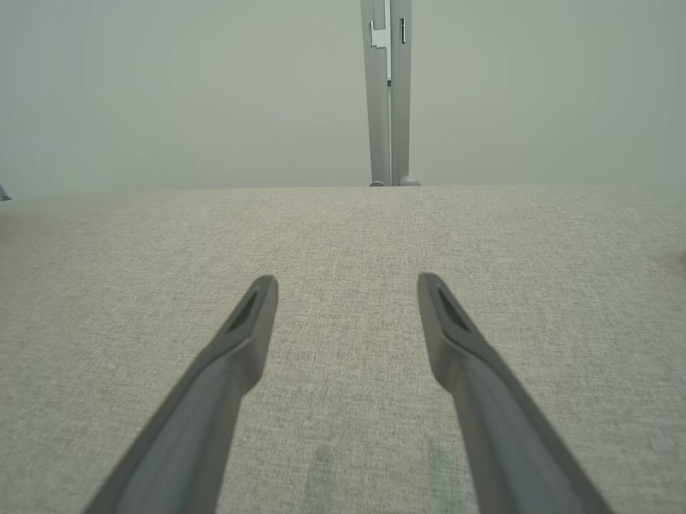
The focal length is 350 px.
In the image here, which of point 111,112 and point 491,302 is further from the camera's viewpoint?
point 111,112

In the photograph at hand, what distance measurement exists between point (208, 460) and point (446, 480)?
0.113 m

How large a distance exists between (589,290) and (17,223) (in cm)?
55.2

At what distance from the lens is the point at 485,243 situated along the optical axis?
262 mm

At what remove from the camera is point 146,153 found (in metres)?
0.739

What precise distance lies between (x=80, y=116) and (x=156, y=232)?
1.993ft

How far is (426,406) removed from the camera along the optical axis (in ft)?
0.534

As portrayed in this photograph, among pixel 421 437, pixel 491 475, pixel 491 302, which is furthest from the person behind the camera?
pixel 491 302

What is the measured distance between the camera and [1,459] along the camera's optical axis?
0.159 meters

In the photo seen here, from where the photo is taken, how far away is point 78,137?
2.431 ft

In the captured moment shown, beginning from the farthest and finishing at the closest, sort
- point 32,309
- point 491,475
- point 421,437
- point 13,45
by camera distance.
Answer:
point 13,45 → point 32,309 → point 421,437 → point 491,475

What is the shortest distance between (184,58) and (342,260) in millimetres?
581

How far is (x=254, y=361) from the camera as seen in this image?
84 millimetres

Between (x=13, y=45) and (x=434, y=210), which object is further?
(x=13, y=45)

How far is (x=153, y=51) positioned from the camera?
2.019ft

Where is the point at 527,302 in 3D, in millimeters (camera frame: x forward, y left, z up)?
(209, -108, -27)

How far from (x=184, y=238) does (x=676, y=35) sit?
0.707 m

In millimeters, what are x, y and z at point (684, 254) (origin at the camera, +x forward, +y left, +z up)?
(236, -231, 2)

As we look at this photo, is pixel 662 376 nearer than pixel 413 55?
Yes

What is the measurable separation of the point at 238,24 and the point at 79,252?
46.9cm

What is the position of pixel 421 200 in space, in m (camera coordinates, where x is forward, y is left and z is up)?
(0.337, -0.074, 0.054)

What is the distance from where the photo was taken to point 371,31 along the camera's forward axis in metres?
0.552

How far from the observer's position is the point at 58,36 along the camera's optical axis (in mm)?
622
